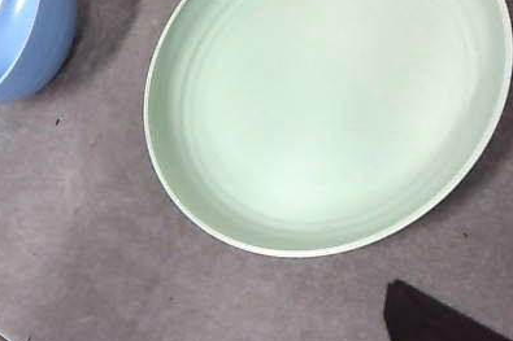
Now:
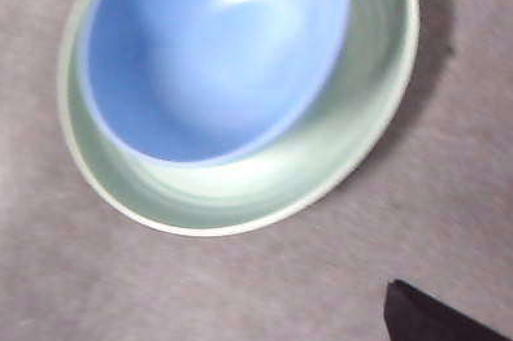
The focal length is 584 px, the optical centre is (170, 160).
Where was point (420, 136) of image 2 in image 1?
[493, 168]
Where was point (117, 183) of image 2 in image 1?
[186, 192]
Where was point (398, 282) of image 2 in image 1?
on the gripper
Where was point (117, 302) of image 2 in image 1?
[176, 307]
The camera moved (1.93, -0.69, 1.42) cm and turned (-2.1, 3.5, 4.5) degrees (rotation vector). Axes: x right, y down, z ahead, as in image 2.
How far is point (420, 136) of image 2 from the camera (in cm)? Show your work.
Same point in image 1: (493, 168)
Lens distortion: small
Without the rotation = (493, 168) rotated by (2.1, -3.5, -4.5) degrees = (447, 123)
Parallax in x = 447 − 420 = 27 px
Pixels from centre = 447 − 170 = 277 px
Depth = (focal length × move right − pixels from centre × move ahead) ÷ parallax = (584 × 1.93 − 277 × 1.42) ÷ 27 = (1127.12 − 393.34) ÷ 27 = 733.78 ÷ 27 = 27.2 cm
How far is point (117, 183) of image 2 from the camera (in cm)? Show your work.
Same point in image 1: (186, 192)
Lens distortion: small
Without the rotation = (186, 192) rotated by (2.1, -3.5, -4.5) degrees = (152, 171)
Parallax in x = 152 − 117 = 35 px
Pixels from centre = 152 − 170 = -18 px
Depth = (focal length × move right − pixels from centre × move ahead) ÷ parallax = (584 × 1.93 − (-18) × 1.42) ÷ 35 = (1127.12 − (-25.56)) ÷ 35 = 1152.68 ÷ 35 = 32.9 cm
